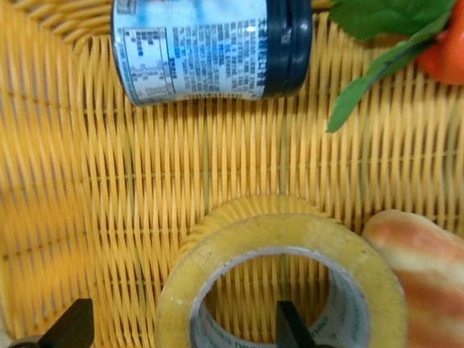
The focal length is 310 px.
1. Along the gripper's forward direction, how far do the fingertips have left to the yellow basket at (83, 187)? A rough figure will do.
3 cm.
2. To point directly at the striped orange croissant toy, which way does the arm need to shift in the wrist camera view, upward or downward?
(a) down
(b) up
b
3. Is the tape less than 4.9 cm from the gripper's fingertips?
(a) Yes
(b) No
b
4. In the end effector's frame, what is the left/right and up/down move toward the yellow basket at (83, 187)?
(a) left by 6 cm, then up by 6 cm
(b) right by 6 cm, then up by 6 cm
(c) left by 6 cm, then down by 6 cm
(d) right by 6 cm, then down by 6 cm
a
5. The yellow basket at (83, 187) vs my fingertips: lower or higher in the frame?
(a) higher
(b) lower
a
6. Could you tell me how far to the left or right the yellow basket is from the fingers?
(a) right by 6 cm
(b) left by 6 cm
b
